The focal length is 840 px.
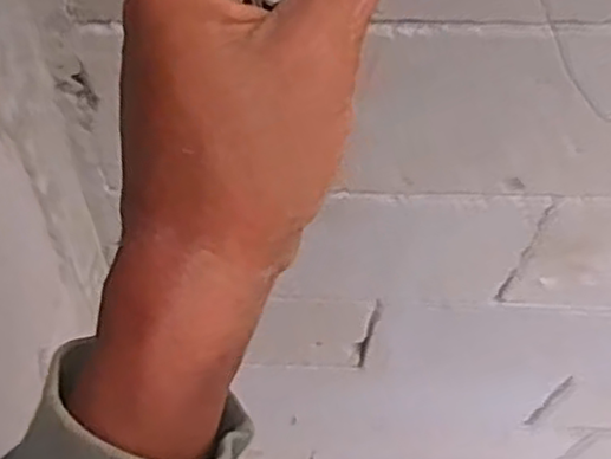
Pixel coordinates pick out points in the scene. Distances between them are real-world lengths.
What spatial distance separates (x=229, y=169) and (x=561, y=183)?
0.55 meters

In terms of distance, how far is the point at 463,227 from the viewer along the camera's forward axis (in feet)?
2.49

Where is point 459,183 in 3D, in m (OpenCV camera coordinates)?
(0.122, -0.037, 0.699)

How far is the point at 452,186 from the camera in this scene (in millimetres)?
700

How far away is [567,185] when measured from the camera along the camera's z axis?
69.7 cm

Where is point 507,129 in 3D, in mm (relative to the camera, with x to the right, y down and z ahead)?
(147, -74, 642)

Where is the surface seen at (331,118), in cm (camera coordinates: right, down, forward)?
(0.6, -2.6, 20.2)

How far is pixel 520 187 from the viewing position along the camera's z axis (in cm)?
70.1

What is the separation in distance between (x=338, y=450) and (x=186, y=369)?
1.30 meters

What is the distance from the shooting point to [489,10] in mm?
526

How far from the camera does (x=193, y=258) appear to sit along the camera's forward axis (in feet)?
0.66

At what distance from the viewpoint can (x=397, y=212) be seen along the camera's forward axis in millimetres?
738

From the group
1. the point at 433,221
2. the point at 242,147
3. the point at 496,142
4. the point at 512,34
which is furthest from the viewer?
the point at 433,221

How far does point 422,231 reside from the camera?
76.5cm

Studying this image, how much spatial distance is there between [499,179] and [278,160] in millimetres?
517

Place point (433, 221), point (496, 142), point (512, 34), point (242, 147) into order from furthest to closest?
point (433, 221) → point (496, 142) → point (512, 34) → point (242, 147)

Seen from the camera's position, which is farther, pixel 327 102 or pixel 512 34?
pixel 512 34

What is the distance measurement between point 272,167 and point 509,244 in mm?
616

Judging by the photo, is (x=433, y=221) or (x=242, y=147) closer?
(x=242, y=147)

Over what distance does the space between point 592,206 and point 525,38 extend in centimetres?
22.5

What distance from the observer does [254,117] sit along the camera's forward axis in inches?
7.72

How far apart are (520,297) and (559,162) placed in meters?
0.24

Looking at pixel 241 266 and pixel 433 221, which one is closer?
pixel 241 266
